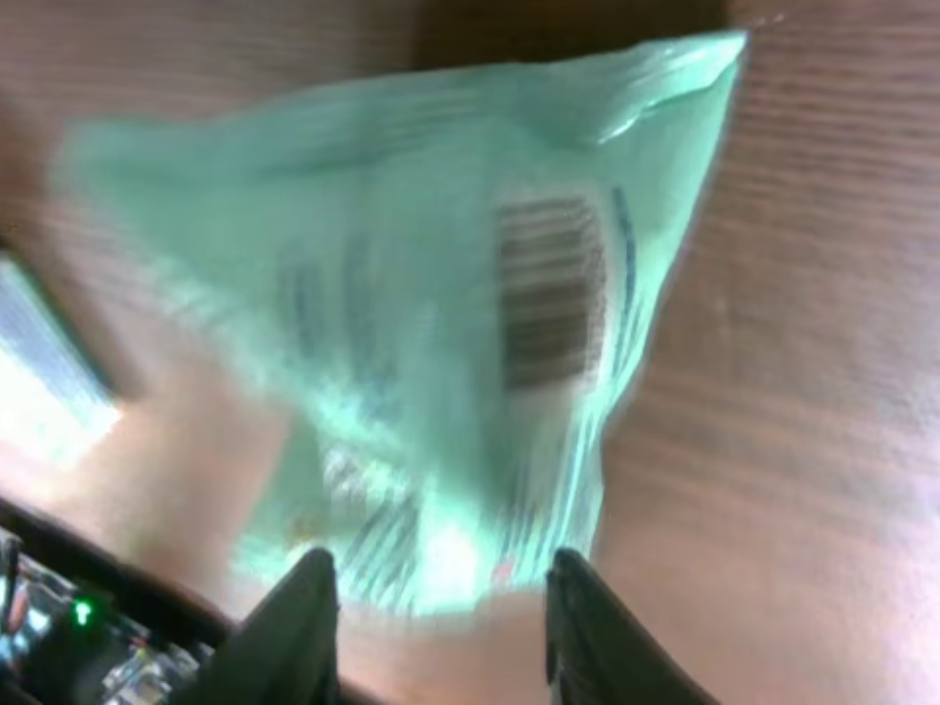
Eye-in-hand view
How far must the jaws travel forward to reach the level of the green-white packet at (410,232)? 2.0 cm
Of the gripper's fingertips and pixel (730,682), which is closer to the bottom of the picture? pixel (730,682)
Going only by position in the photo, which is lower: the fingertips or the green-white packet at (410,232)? the fingertips
